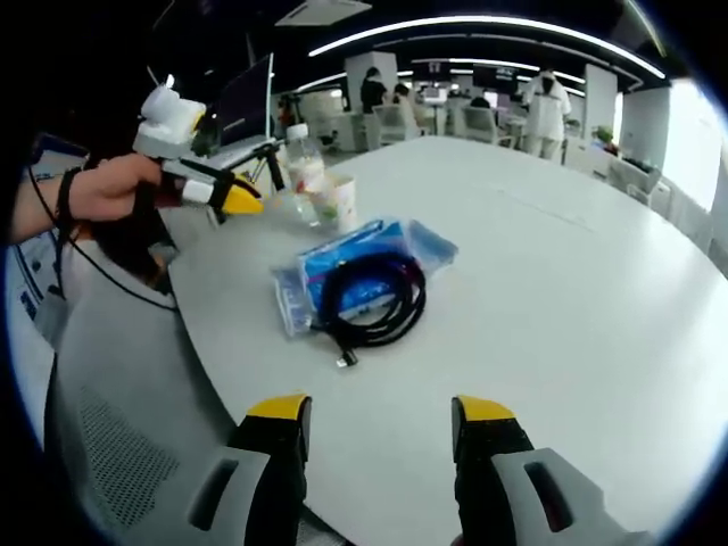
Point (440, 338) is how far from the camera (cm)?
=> 22.0
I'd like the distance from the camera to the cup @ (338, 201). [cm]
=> 33.1
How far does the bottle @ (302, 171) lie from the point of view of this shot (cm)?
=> 33.4
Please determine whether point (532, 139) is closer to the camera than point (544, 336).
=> Nope.
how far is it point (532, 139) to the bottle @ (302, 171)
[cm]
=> 269.7
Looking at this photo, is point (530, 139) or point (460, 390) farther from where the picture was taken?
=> point (530, 139)
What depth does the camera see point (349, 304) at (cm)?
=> 25.2
